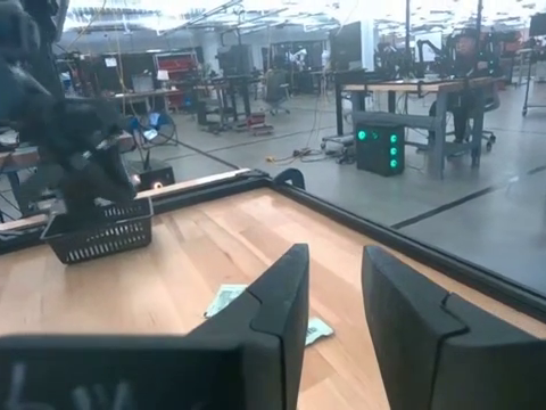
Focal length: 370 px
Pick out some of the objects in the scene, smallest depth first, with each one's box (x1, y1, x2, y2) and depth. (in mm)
- black computer tower: [355, 123, 405, 177]; 3531 mm
- black monitor: [330, 22, 363, 71]; 3650 mm
- office chair: [264, 69, 290, 115]; 4903 mm

